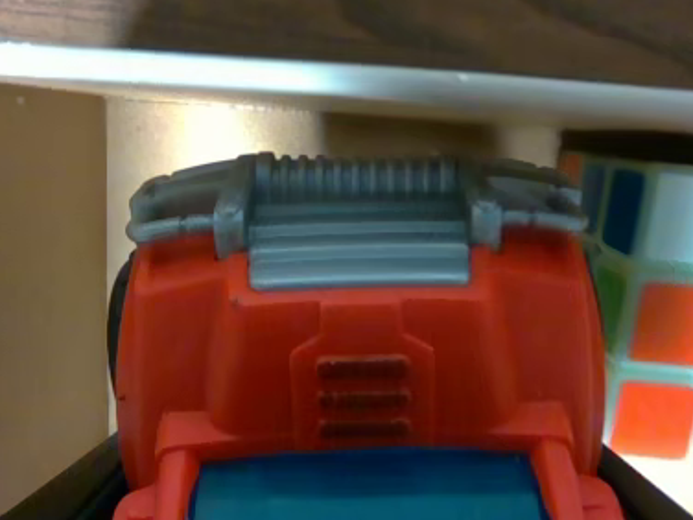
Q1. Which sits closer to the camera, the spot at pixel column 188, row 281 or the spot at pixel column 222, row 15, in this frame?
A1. The spot at pixel column 188, row 281.

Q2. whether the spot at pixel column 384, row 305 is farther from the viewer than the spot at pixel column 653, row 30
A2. No.

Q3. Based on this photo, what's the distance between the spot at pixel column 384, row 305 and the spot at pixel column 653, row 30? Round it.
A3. ~13cm.

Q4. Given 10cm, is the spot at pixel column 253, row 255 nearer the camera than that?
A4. Yes.

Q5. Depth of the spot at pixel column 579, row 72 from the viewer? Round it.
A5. ~15cm.

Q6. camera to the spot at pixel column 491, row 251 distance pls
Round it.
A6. ~7cm.

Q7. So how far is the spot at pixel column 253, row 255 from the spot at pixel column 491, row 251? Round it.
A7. ~3cm.

